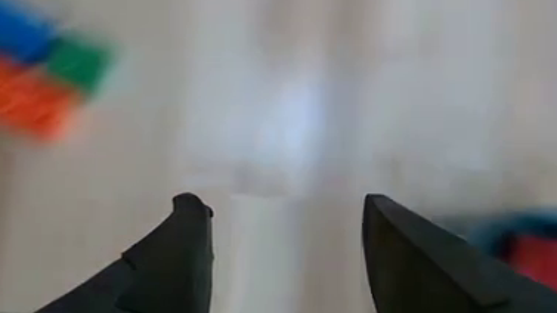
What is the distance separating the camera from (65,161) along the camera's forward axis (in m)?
0.277

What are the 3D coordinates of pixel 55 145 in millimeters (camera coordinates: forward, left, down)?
(275, 133, -7)

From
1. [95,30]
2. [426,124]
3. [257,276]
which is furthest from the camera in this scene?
[426,124]

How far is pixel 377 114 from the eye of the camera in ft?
1.049

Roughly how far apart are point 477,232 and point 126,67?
0.828 feet

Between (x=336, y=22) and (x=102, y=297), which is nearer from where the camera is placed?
(x=102, y=297)

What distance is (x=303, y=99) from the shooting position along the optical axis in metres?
0.309

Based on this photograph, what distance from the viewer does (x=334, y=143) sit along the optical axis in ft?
1.029

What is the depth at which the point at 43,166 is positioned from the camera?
27.4 cm

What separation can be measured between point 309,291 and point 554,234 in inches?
6.32

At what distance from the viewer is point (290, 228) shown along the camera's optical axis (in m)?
0.307

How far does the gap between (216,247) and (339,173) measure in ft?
0.298

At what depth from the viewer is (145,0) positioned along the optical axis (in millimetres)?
287

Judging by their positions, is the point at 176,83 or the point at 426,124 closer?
the point at 176,83

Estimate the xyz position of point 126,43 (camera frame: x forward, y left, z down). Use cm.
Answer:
(28.4, 9.3, -6.9)

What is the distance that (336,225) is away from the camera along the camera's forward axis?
0.314 meters

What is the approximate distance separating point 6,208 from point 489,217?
30.8cm

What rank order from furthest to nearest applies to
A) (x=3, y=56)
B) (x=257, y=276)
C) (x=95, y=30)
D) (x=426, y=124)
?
(x=426, y=124)
(x=257, y=276)
(x=95, y=30)
(x=3, y=56)

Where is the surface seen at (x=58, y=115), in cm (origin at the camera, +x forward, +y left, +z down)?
(25.7, 12.3, -2.3)

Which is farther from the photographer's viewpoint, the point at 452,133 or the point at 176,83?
the point at 452,133

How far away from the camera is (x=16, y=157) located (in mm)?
271

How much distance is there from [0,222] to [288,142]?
0.588 ft

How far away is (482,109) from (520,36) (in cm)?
6.0
